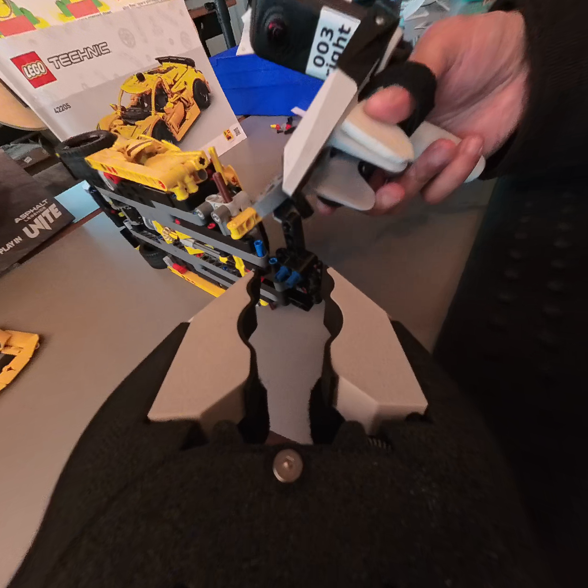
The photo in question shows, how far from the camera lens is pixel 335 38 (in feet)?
0.585

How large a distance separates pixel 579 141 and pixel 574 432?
0.622 feet

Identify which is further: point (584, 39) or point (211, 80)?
point (211, 80)

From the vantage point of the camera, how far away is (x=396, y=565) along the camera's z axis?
0.126 ft

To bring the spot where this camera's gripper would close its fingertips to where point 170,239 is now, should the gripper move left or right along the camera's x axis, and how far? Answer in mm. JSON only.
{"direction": "left", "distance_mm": 107}

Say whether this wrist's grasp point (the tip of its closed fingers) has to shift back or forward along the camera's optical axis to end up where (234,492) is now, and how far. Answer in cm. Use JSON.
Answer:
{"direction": "back", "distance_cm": 10.7}

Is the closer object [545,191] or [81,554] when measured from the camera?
[81,554]

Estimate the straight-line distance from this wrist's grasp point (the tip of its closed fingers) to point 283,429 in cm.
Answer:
10.2

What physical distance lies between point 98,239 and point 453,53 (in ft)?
1.389

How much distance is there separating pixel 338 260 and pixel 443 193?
0.319 ft

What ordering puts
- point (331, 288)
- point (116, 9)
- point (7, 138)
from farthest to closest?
1. point (7, 138)
2. point (116, 9)
3. point (331, 288)

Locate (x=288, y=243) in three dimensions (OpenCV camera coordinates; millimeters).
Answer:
(-3, -29, 143)

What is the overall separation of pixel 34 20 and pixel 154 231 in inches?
12.62

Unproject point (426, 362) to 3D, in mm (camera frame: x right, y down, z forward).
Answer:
(42, 21, 78)

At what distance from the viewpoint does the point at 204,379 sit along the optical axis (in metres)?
0.071

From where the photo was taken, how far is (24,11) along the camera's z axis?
0.289 m

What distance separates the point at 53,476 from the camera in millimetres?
166

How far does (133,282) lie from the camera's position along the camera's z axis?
0.275 metres

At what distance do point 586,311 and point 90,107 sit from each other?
0.516 metres

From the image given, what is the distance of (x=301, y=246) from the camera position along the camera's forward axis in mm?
143

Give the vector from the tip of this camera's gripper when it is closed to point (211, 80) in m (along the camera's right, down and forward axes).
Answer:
(-0.140, -0.348, 0.266)

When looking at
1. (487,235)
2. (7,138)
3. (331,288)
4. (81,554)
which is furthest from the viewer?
(7,138)

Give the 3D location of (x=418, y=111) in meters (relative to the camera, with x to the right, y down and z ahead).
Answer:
(0.064, -0.094, 0.127)

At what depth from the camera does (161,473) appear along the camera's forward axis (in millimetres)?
48

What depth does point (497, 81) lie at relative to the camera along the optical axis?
0.500 feet

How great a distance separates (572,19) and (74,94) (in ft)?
1.488

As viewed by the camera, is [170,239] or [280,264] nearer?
[280,264]
